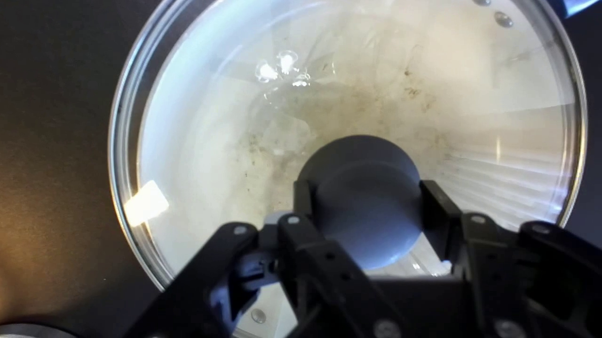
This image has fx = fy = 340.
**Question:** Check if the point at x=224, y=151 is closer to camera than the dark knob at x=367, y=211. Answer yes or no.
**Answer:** No.

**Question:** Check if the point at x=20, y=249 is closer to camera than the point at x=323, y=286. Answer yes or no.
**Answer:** No.

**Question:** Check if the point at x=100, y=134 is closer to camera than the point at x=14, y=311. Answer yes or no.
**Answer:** Yes.

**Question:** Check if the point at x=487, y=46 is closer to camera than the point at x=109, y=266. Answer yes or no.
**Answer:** Yes.

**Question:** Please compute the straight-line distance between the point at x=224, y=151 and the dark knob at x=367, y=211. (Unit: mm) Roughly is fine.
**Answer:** 149 mm.

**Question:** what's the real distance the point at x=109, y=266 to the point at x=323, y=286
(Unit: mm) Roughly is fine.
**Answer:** 289 mm.

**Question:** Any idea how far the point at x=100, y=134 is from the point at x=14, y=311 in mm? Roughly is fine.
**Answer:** 202 mm.

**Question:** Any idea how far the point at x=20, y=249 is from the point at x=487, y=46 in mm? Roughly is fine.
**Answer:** 409 mm.

